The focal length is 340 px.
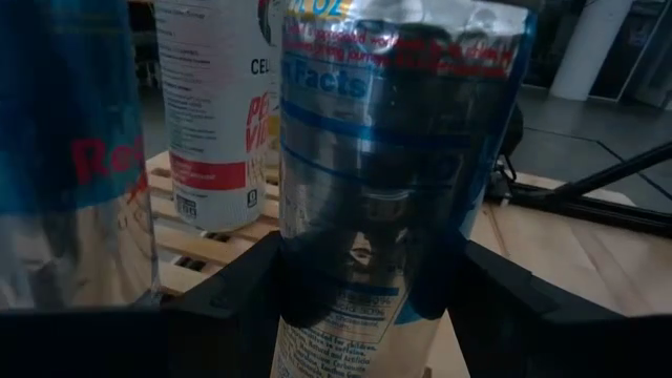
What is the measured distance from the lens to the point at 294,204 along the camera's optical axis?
0.079 metres

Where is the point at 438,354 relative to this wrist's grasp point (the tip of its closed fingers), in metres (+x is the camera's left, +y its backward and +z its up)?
(-0.092, -0.234, -0.146)

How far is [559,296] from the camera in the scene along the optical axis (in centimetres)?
6.5

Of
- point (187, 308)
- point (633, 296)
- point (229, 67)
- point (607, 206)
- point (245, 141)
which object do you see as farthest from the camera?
point (607, 206)

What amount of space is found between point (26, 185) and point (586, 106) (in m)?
7.155

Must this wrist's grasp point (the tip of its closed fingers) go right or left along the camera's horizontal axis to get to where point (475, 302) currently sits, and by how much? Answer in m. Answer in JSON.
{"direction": "right", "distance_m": 0.023}

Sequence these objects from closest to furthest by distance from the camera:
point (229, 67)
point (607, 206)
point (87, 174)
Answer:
point (87, 174), point (229, 67), point (607, 206)

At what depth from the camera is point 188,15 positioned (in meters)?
0.148

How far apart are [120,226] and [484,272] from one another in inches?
4.57

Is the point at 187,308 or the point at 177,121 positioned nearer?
the point at 187,308

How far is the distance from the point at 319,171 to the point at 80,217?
85mm

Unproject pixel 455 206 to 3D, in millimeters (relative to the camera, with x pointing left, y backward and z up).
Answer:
(-25, -72, -3)

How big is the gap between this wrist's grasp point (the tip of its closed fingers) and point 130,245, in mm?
86

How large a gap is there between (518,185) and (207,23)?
0.690 m

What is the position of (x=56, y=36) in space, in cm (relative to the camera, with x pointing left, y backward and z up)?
(7.0, -8.3, 3.8)

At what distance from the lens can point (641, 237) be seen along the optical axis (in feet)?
1.992

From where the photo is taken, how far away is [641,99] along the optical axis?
571.0 centimetres

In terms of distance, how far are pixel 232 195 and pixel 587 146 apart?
195.48 inches

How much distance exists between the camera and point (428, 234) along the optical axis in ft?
0.240

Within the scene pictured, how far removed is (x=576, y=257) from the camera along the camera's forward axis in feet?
1.724

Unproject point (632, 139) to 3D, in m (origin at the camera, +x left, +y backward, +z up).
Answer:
(-3.924, -4.482, 0.708)

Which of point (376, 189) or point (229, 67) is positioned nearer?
point (376, 189)

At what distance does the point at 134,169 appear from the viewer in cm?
11.8

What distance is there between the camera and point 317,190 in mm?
73

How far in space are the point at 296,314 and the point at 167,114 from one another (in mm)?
139

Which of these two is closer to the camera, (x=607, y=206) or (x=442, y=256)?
(x=442, y=256)

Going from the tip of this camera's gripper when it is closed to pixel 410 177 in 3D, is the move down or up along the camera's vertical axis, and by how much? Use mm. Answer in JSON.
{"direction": "up", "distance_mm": 22}
